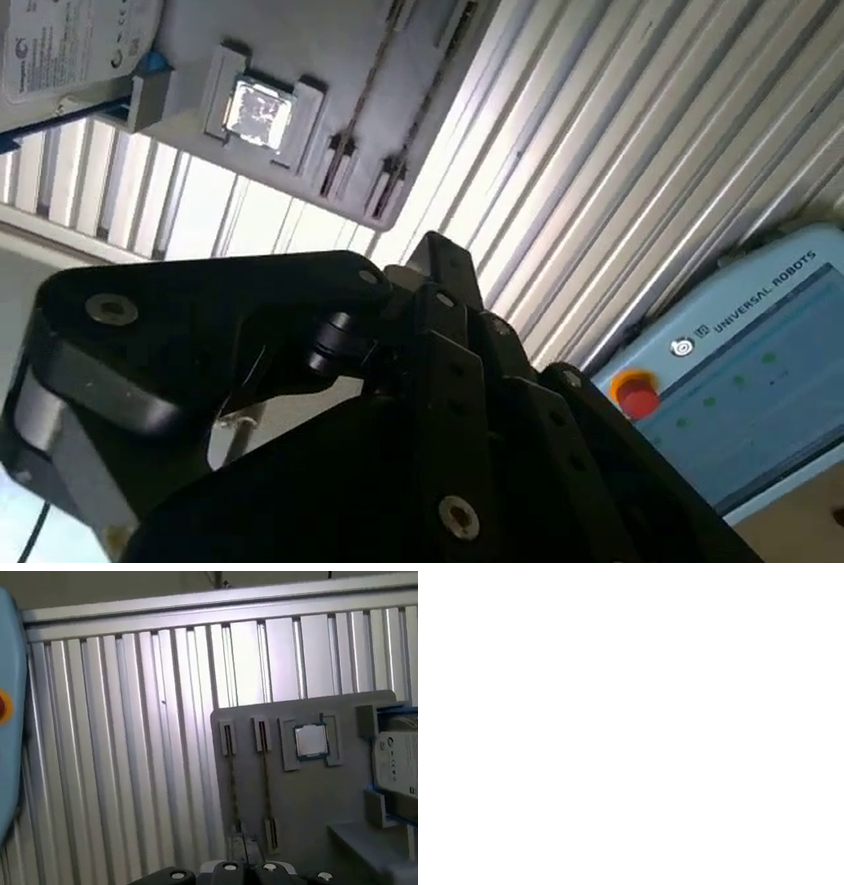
Report the point-to-point distance between the holder seen at (301,805) and the spot at (67,683).

11.5 in

At what distance from the camera does the spot at (107,810) appear?

14.4 in

How far back from the lens is the spot at (381,639)?

14.0 in

What's the distance to the holder seen at (301,805) from the camera position?

13.8 in

How far away from the viewer does the spot at (67,683) sit?

14.3 in

What distance is the spot at (284,749) from the camera at?

13.4 in

How far does the spot at (119,726) lie from the point of view of this shot?

14.3 in

